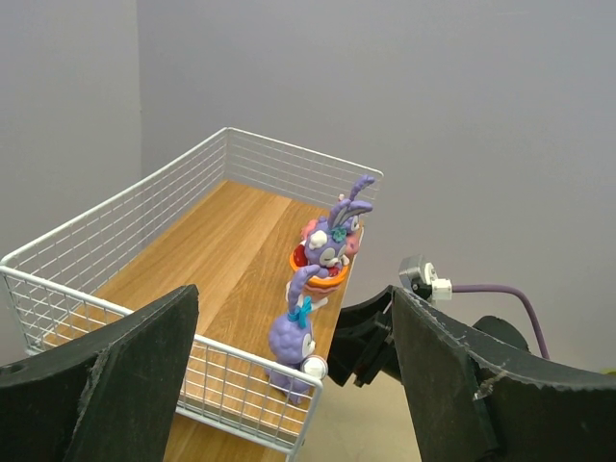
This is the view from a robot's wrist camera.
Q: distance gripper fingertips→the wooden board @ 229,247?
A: 238 millimeters.
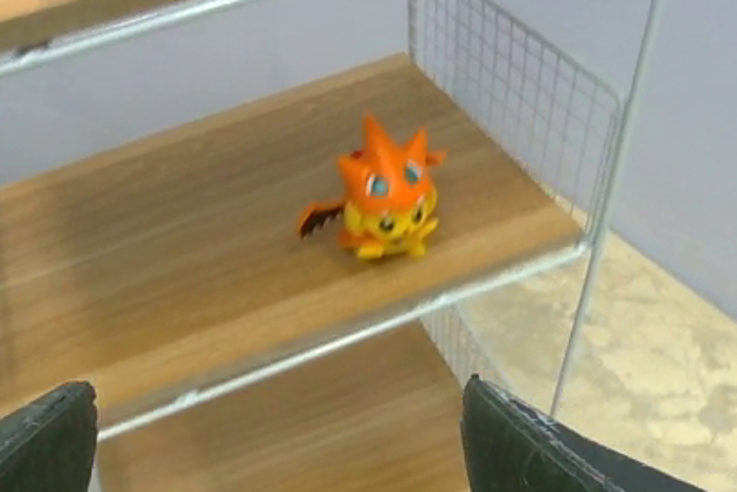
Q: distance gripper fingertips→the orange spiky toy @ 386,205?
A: 158 millimeters.
